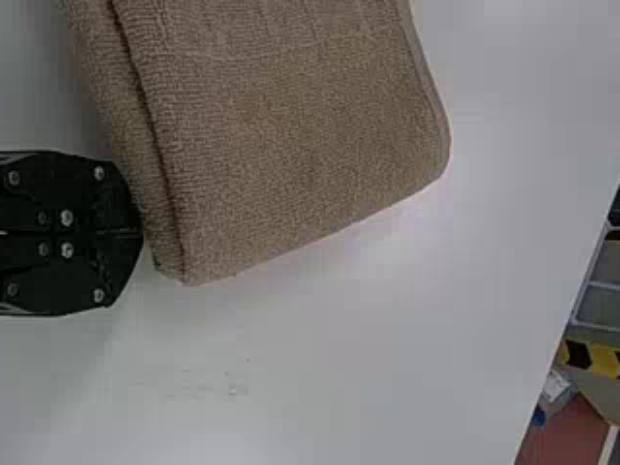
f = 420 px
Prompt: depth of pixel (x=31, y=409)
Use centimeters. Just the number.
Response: 17.5

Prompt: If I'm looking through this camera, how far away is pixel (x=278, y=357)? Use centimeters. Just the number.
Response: 24.8

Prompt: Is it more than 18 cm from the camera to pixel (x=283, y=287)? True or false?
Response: true

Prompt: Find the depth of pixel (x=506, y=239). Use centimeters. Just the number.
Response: 37.4

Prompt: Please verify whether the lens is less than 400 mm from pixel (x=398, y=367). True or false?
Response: true

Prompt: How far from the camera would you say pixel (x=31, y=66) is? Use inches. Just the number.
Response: 6.8

